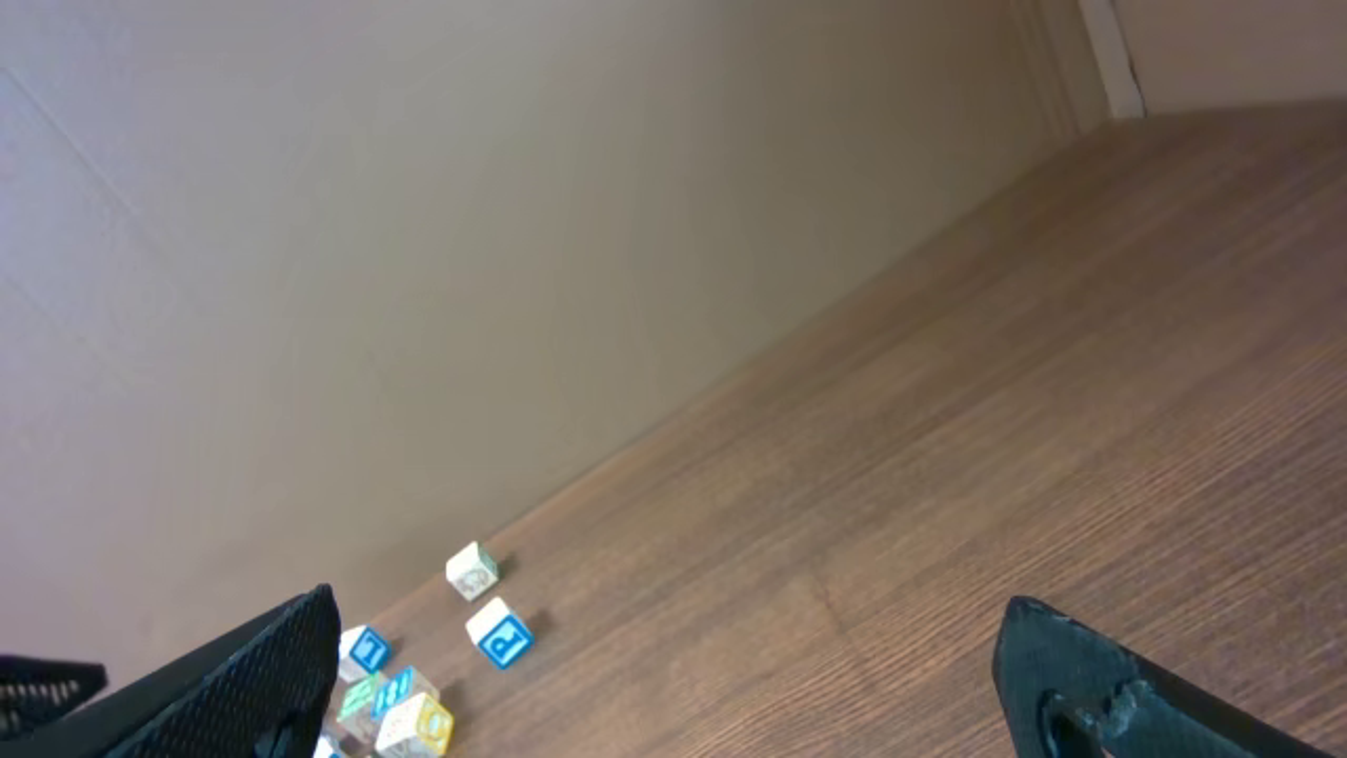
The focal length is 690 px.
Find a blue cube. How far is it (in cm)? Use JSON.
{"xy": [499, 634], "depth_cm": 45.2}
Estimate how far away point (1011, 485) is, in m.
0.341
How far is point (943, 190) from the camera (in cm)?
63.4
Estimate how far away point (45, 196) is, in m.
0.507
